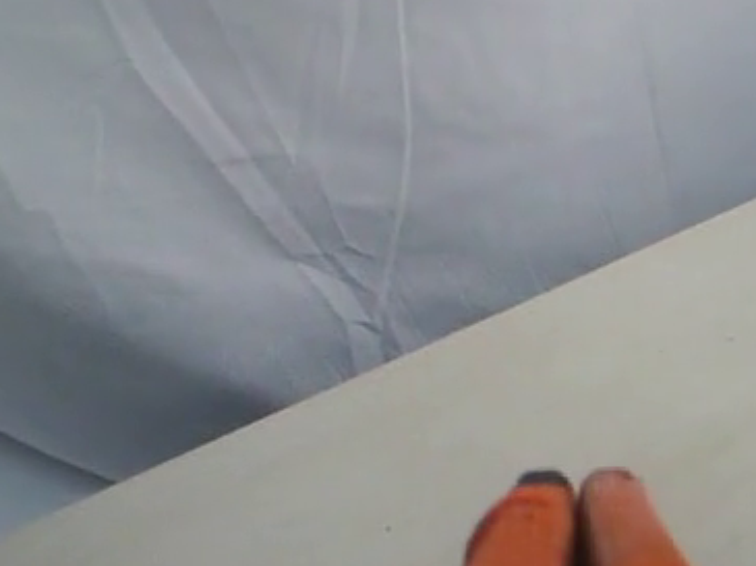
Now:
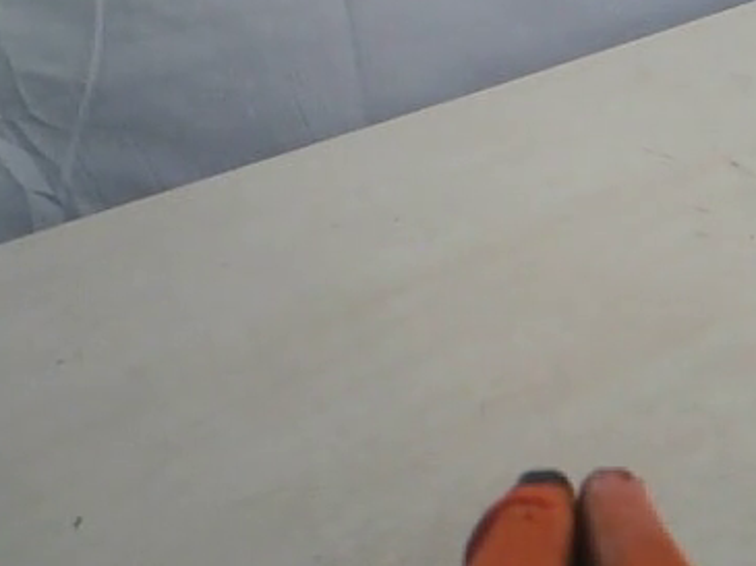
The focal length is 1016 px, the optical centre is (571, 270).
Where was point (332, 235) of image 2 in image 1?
[659, 363]
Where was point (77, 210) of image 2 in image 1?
[394, 336]
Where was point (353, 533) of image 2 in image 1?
out of view
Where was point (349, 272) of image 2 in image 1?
[682, 409]
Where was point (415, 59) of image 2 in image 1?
[726, 145]
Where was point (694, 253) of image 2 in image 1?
out of view
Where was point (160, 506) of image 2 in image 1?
out of view
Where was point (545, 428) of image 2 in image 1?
out of view
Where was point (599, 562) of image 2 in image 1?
on the gripper
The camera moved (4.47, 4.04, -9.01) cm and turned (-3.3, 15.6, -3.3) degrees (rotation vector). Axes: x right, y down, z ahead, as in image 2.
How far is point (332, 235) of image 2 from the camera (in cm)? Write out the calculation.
Same point in image 1: (659, 363)
Lens distortion: small
Corrected for the turn = (659, 363) rotated by (3.3, -15.6, 3.3) degrees = (376, 302)
Parallax in y = 302 - 235 = 67 px
Pixels from centre = 302 - 270 = 32 px
Depth = (focal length * move down - pixels from centre * move ahead) / parallax = (1016 * 4.04 - 32 * (-9.01)) / 67 = (4104.64 - (-288.32)) / 67 = 4392.96 / 67 = 65.6 cm
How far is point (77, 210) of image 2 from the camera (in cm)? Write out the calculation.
Same point in image 1: (394, 336)
Lens distortion: small
Corrected for the turn = (394, 336) rotated by (3.3, -15.6, 3.3) degrees = (85, 261)
Parallax in y = 261 - 210 = 51 px
Pixels from centre = 261 - 270 = -9 px
Depth = (focal length * move down - pixels from centre * move ahead) / parallax = (1016 * 4.04 - (-9) * (-9.01)) / 51 = (4104.64 - 81.09) / 51 = 4023.55 / 51 = 78.9 cm
